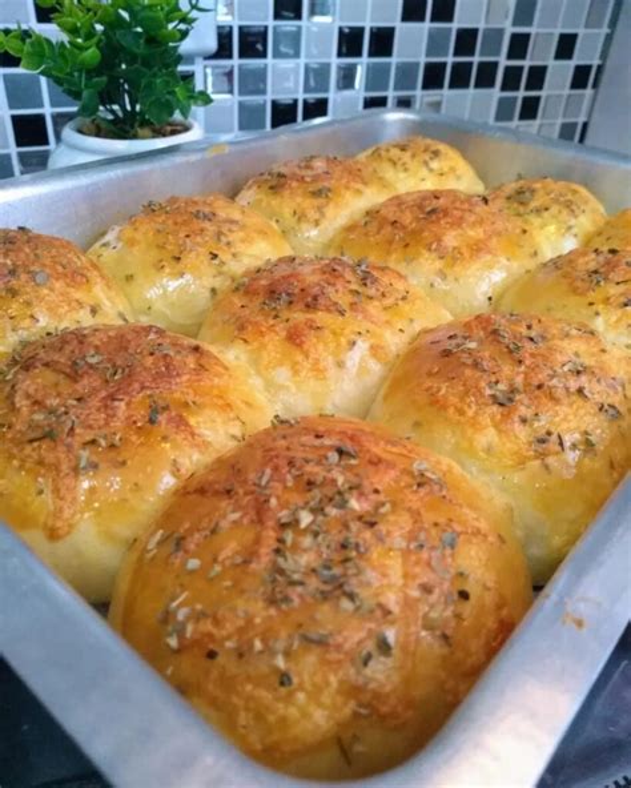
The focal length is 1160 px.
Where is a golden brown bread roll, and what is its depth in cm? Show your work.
Pixel: (326, 596)
Opposite edges: (111, 616), (526, 573)
Span in the image = sqrt((526 - 111)^2 + (616 - 573)^2) = 417 px
True span: about 9.5 cm
Distance = focal length * true span / span in the image = 1160 * 9.5 / 417 = 26.4 cm
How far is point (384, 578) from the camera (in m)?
0.261
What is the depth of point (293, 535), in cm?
26.6
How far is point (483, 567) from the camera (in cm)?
27.4
